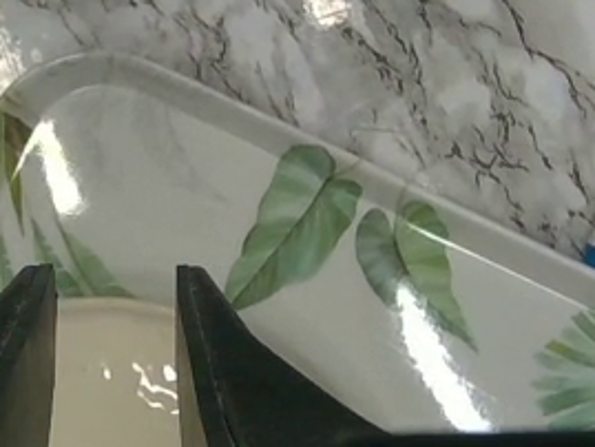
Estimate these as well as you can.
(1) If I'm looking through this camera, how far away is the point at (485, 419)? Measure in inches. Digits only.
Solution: 12.2
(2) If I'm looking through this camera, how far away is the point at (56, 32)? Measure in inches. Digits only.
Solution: 12.0
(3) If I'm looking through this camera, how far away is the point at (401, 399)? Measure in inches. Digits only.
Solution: 12.1
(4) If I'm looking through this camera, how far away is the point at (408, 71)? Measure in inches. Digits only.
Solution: 12.0
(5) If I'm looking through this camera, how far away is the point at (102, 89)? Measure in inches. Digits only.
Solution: 11.9
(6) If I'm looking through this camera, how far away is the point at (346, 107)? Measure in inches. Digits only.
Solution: 12.1
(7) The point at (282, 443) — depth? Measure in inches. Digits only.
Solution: 3.0
